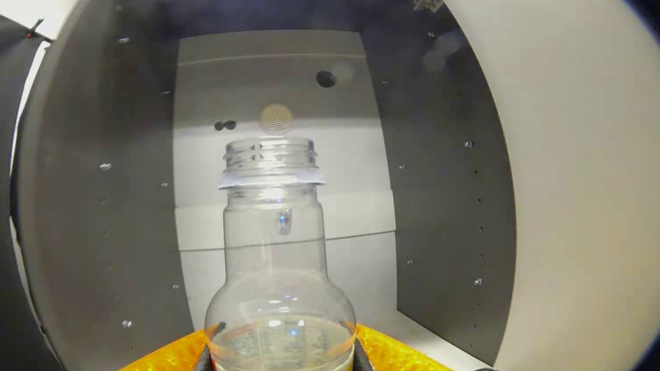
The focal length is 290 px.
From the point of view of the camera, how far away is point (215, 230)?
1.223ft

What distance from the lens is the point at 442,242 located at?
31.6 centimetres

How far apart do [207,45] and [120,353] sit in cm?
53.4

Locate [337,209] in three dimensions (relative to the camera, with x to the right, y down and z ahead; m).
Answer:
(0.011, 0.040, 0.416)

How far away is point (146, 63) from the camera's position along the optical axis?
272 millimetres

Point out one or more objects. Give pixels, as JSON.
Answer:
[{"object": "open cabinet door", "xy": [594, 180]}, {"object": "clear glass bottle", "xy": [277, 295]}]

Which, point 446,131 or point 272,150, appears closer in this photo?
point 272,150

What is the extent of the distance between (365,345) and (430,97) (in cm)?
30.6

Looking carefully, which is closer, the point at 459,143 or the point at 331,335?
the point at 331,335

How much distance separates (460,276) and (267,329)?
26.9 centimetres

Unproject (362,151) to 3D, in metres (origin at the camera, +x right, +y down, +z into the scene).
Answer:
(0.053, -0.060, 0.444)

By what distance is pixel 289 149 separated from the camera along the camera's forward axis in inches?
3.74

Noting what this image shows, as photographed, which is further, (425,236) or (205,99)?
(205,99)

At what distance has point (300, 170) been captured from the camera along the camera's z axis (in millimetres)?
96

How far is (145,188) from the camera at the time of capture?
27.3cm

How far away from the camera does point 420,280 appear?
362mm

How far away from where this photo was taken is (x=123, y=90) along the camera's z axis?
0.716ft
